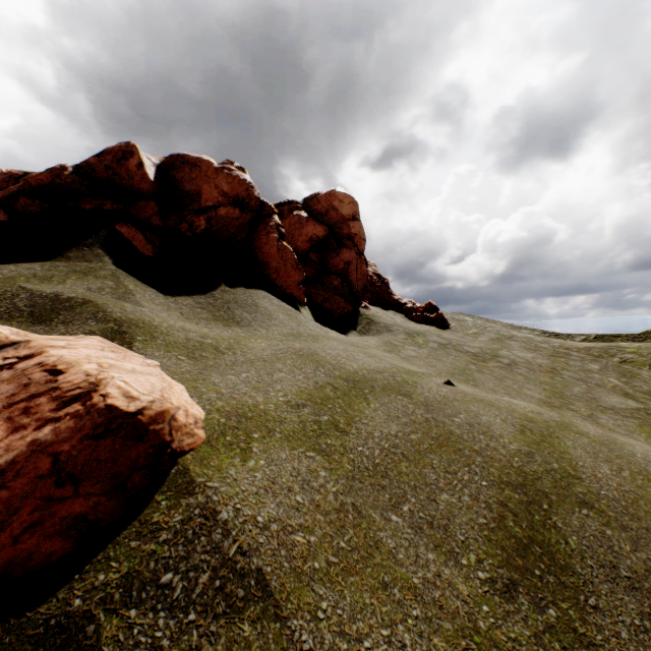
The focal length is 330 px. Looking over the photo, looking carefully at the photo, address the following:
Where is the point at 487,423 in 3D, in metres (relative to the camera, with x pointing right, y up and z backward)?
(3.38, -2.04, -6.78)

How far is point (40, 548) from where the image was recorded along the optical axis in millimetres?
2615

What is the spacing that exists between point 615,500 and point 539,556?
251 cm

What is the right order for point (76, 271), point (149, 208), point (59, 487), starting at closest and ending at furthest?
1. point (59, 487)
2. point (76, 271)
3. point (149, 208)

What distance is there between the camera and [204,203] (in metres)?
12.2

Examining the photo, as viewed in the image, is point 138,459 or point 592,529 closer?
point 138,459

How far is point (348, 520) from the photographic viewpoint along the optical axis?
3.75 meters

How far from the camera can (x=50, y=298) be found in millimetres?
6543

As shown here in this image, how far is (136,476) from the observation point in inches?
122

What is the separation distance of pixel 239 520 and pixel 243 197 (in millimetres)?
12461

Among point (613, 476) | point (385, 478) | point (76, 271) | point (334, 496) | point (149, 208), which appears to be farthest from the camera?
point (149, 208)

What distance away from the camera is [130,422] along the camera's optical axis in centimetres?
319

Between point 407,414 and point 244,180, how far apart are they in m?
11.5

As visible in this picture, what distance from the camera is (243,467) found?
12.2ft

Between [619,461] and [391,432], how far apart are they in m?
5.23

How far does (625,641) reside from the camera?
3664mm

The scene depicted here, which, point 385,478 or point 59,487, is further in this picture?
point 385,478

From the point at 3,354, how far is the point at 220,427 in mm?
3077

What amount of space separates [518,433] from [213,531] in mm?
6416

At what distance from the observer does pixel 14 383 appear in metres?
3.75

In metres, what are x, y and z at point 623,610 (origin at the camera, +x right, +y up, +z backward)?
(3.62, -3.47, -3.96)

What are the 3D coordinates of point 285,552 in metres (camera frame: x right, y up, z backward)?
(-0.37, -2.10, -3.01)

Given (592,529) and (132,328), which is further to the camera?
(132,328)
